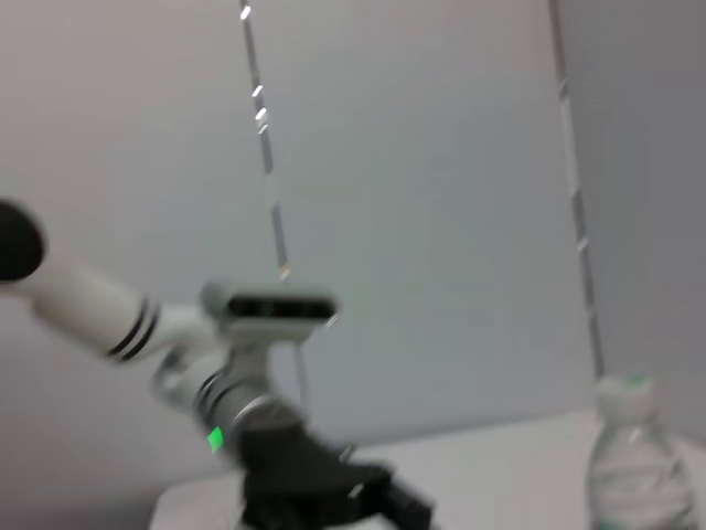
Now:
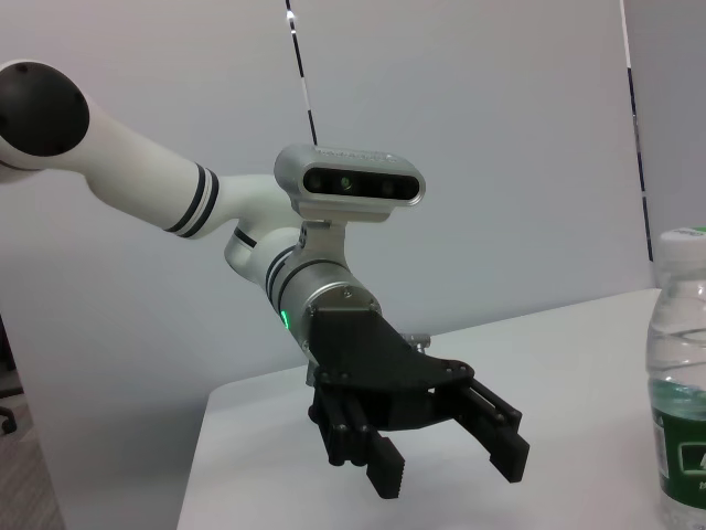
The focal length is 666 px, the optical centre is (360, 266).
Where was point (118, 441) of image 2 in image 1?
out of view
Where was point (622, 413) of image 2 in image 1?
out of view
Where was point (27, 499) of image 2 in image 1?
out of view
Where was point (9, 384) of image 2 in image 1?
out of view
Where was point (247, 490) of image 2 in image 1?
out of view
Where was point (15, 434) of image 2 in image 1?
out of view
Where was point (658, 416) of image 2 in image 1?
out of view
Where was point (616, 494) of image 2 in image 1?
out of view
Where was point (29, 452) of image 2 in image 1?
out of view
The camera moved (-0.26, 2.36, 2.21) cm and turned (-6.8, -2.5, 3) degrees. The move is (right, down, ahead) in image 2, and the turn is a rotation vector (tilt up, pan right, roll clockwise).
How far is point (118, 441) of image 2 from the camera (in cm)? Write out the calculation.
In image 1: out of view, so can't triangulate
Depth: about 85.0 cm
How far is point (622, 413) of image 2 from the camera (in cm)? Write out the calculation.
In image 1: out of view, so can't triangulate
Depth: about 56.2 cm
